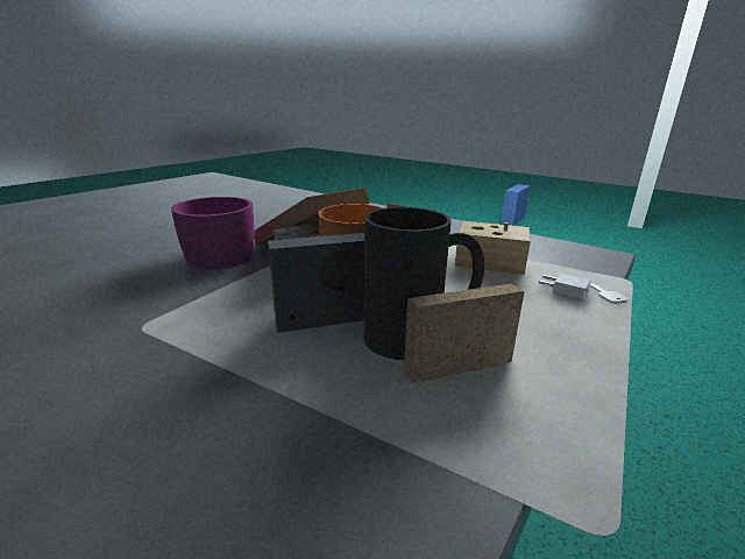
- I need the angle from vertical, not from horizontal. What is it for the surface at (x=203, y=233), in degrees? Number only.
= 3
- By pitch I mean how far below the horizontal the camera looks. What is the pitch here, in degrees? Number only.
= 24
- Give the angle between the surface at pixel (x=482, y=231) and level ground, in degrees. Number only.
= 3
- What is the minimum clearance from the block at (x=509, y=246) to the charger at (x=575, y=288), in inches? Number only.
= 1.0
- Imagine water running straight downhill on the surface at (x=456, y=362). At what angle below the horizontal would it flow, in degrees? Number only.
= 90
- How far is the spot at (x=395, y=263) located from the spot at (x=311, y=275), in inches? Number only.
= 3.6
